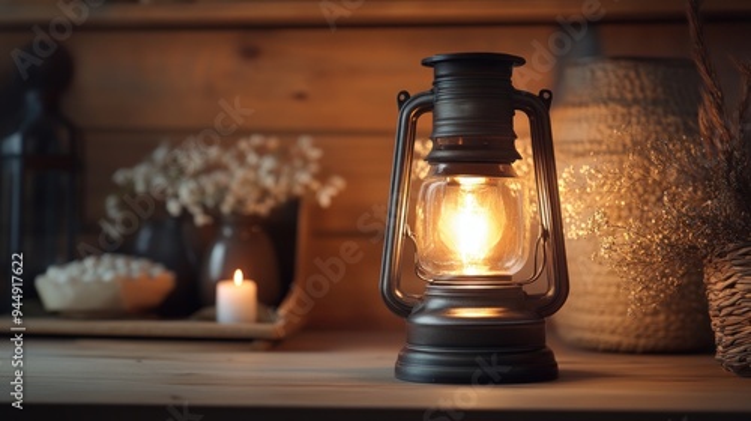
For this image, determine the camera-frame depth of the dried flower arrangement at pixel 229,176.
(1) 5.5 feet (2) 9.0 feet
1
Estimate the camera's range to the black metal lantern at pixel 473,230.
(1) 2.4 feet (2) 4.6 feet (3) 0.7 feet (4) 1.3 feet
2
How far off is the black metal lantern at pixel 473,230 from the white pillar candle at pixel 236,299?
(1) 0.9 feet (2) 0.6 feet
1
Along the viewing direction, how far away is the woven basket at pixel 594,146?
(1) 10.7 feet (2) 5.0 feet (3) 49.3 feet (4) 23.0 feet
2
